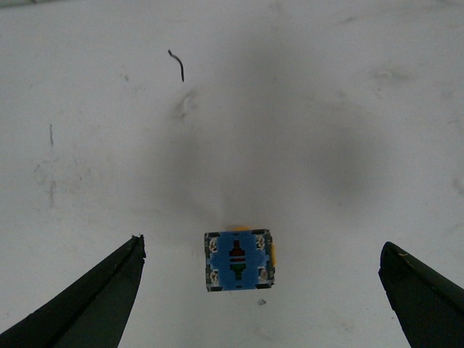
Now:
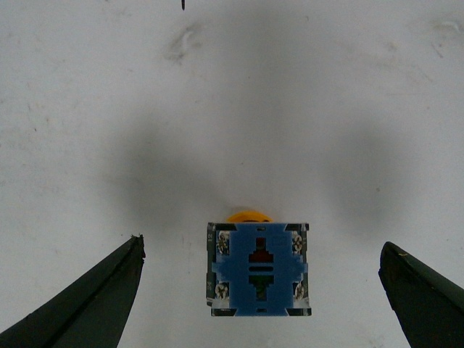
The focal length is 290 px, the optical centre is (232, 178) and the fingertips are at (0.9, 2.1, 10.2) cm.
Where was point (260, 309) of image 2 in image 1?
[238, 286]
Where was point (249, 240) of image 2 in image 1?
[229, 242]
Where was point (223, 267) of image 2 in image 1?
[213, 260]
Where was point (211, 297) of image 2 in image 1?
[208, 282]
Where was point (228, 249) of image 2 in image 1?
[216, 248]
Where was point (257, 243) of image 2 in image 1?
[234, 243]
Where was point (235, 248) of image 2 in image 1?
[220, 247]
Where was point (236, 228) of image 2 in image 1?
[220, 234]
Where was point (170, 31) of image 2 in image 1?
[174, 98]
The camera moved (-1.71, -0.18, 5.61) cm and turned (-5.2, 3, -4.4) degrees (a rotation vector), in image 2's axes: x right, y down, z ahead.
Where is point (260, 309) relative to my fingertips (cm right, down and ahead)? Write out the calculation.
Match in image 1: (238, 286)
Lens distortion: small
With the camera's turn undone = (238, 286) rotated by (5.2, -3, 4.4) degrees = (216, 257)
Disparity in y = 257 - 309 = -52 px
Pixels from centre = 257 - 178 = 79 px
Depth = (focal length * move down - pixels from centre * move ahead) / disparity = (290 * (-0.18) - 79 * 5.61) / (-52) = (-52.2 - 443.19) / (-52) = -495.39 / (-52) = 9.5 cm
Right of the camera = (x - centre x) * depth / focal length = (260 - 232) * 9.5 / 290 = 0.9 cm
Down from the camera = (y - centre y) * depth / focal length = (309 - 178) * 9.5 / 290 = 4.3 cm
Offset = (right, down, depth) - fingertips = (0.9, 4.3, 9.5) - (0.9, 2.1, 10.2) = (0.0, 2.2, -0.7) cm
Between the fingers? maybe
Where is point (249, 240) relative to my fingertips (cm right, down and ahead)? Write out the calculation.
Match in image 1: (229, 242)
Lens distortion: small
With the camera's turn undone = (229, 242) rotated by (5.2, -3, 4.4) degrees = (210, 214)
Disparity in x = 210 - 249 = -39 px
Pixels from centre = 210 - 232 = -22 px
Depth = (focal length * move right - pixels from centre * move ahead) / disparity = (290 * (-1.71) - (-22) * 5.61) / (-39) = (-495.9 - (-123.42)) / (-39) = -372.48 / (-39) = 9.6 cm
Right of the camera = (x - centre x) * depth / focal length = (249 - 232) * 9.6 / 290 = 0.6 cm
Down from the camera = (y - centre y) * depth / focal length = (240 - 178) * 9.6 / 290 = 2.1 cm
Offset = (right, down, depth) - fingertips = (0.6, 2.1, 9.6) - (0.9, 2.1, 10.2) = (-0.3, 0.0, -0.6) cm
Between the fingers? yes
